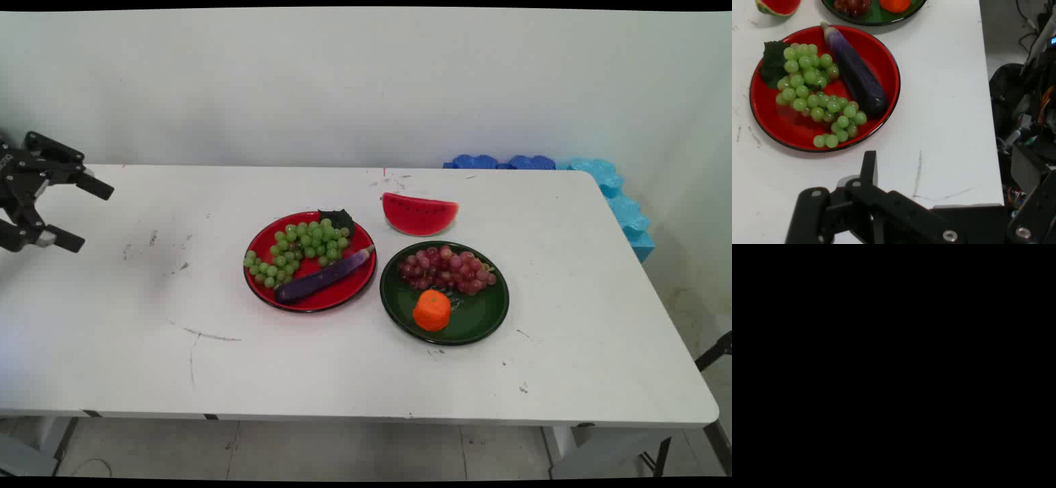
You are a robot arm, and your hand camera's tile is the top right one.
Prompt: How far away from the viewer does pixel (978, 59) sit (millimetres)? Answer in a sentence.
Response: Seen from the camera, pixel (978, 59) lies at a depth of 572 mm.

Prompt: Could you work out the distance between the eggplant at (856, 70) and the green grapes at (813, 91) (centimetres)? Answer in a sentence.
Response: Taking depth into account, the eggplant at (856, 70) and the green grapes at (813, 91) are 7.8 cm apart.

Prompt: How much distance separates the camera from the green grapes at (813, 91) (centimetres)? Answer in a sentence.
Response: The green grapes at (813, 91) sits 50.2 cm from the camera.

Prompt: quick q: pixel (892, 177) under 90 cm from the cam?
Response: yes

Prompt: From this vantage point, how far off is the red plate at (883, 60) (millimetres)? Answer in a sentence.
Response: The red plate at (883, 60) lies at roughly 531 mm from the camera.

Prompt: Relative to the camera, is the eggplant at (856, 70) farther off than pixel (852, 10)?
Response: no

